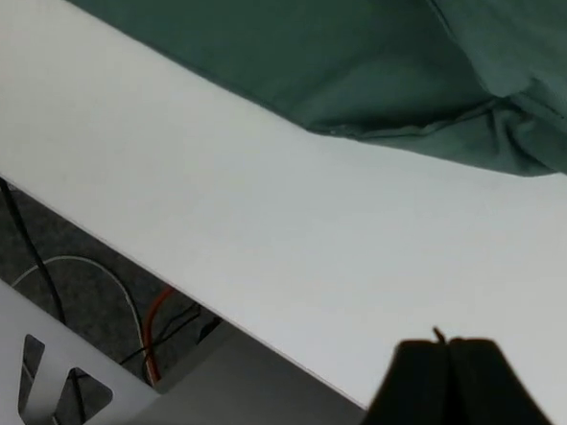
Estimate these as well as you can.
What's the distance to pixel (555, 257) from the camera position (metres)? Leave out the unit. 0.281
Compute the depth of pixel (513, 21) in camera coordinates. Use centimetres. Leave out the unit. 26.1
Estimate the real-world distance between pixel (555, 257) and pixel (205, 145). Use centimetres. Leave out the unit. 14.5
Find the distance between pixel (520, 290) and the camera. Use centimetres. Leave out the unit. 28.8
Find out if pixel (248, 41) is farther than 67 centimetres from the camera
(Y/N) N
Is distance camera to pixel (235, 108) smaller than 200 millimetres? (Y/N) N
